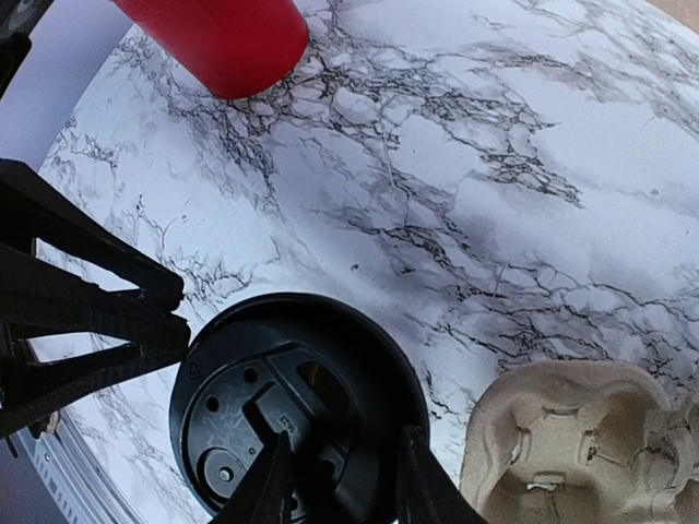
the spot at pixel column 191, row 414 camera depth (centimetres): 11
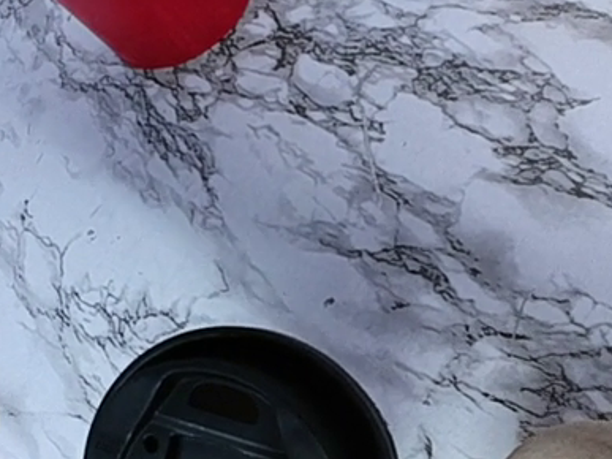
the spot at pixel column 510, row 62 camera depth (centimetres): 25
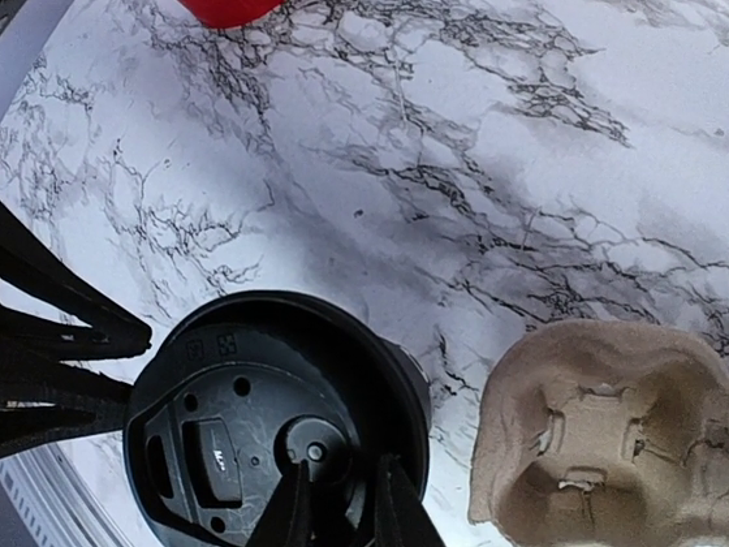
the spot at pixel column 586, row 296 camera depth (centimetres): 19
